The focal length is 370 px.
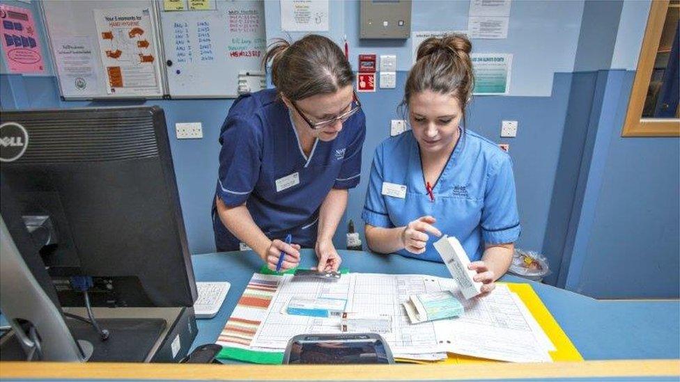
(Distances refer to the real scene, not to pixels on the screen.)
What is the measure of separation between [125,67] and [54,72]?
0.46 meters

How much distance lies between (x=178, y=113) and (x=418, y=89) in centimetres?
176

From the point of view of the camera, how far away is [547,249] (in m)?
2.45

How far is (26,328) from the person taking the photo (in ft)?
1.73

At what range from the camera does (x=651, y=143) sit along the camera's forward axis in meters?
2.00

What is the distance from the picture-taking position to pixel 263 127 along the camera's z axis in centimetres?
112

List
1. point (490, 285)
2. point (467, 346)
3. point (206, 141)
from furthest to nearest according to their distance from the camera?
point (206, 141) > point (490, 285) > point (467, 346)

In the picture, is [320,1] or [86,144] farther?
[320,1]

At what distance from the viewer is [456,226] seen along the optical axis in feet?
3.80

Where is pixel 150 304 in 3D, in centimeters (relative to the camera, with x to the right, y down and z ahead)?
(-34, 21, 67)

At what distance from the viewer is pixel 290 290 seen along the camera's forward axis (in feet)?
3.10

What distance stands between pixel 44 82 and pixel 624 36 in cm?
325

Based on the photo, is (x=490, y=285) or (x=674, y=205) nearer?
(x=490, y=285)

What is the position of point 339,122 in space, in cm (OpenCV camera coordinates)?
(0, -20, 105)

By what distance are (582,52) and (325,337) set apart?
86.9 inches

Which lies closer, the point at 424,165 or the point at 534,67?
the point at 424,165

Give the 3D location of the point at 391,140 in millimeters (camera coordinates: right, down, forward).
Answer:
(175, -171, 1271)

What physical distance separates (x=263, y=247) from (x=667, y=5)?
2222 mm

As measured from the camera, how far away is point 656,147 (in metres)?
2.01

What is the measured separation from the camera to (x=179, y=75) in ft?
7.32

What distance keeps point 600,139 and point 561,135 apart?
28 cm

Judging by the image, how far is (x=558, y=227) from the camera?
2338mm

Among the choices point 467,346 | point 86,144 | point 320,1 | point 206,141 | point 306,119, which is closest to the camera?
point 86,144
